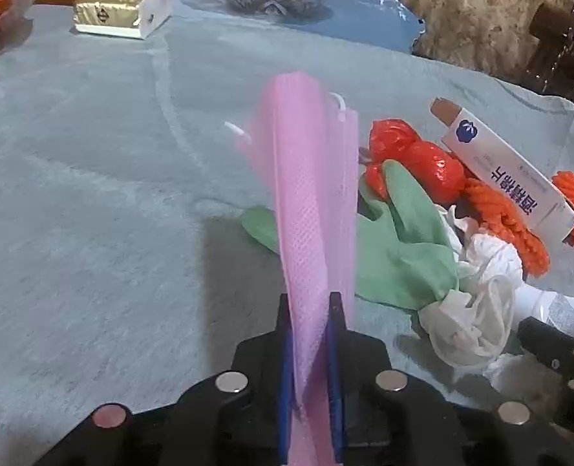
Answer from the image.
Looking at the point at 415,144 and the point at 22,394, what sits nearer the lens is the point at 22,394.
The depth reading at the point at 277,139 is thirteen centimetres.
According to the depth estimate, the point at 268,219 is twenty-three centimetres from the camera.
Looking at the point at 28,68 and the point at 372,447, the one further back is the point at 28,68.
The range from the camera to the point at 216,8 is fifty-six centimetres.
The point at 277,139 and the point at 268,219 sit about ten centimetres from each other.
